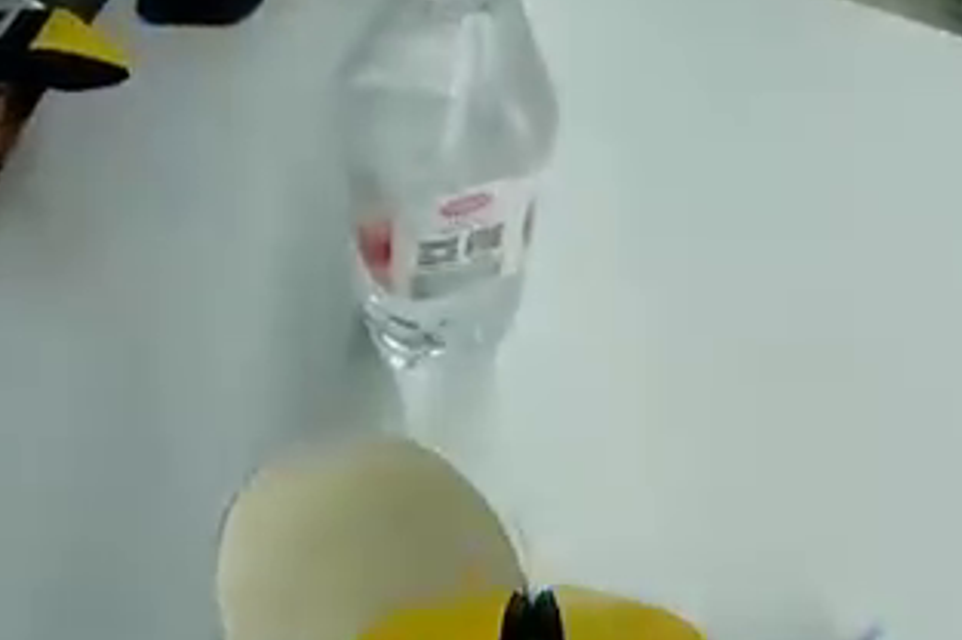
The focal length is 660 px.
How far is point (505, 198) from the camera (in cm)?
17.0
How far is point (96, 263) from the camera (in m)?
0.259
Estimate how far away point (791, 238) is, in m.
0.323
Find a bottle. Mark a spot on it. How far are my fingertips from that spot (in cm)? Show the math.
Where the fingertips would meet: at (576, 569), depth ≈ 12.8 cm
Bottle: at (444, 90), depth ≈ 14.8 cm
Forward = object depth − fingertip depth = 14.8 − 12.8 = 2.0 cm
Right of the fingertips ≈ -3.0 cm
Down from the fingertips ≈ -10.5 cm
Distance = √(forward² + right² + down²) = √(2.0² + (-3.0)² + (-10.5)²) = 11.1 cm
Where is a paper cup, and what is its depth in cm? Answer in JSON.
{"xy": [348, 533], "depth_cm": 12.1}
